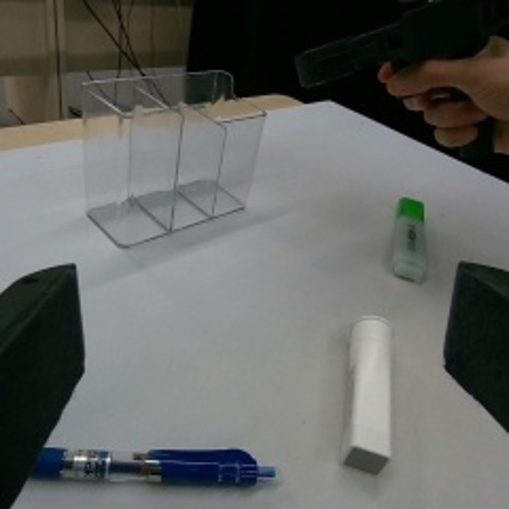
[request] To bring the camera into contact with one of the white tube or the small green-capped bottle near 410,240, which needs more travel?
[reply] the small green-capped bottle
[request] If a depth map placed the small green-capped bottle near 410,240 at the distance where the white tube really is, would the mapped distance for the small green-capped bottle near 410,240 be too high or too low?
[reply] too low
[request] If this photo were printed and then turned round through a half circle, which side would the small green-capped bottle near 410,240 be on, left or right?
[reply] left
